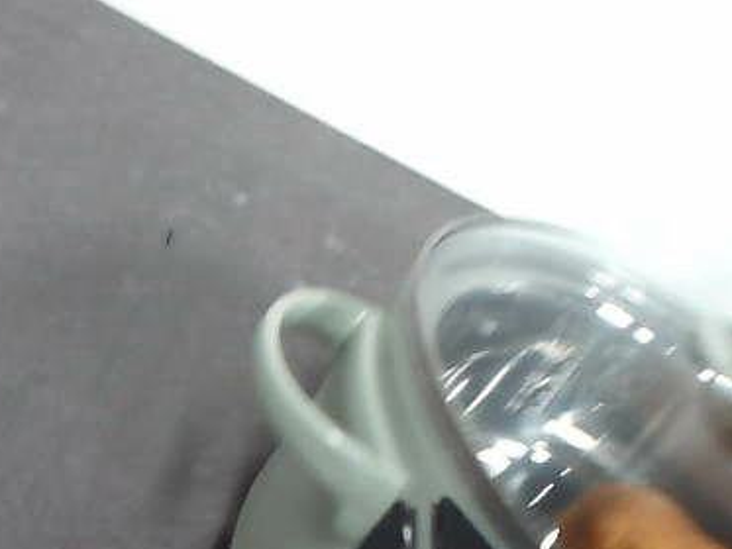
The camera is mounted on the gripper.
The depth of the surface at (277, 155) minus the depth of the surface at (409, 359) comes out to 432 mm.
The distance from the camera to the surface at (462, 14) is 728 mm.
Straight-line distance, the surface at (679, 314) to the surface at (77, 36): 485 mm.
Of the surface at (77, 36) and the surface at (55, 412), the one in front from the camera's view is the surface at (55, 412).
In this photo, of the surface at (501, 69) and the surface at (679, 314), the more distant one is the surface at (501, 69).
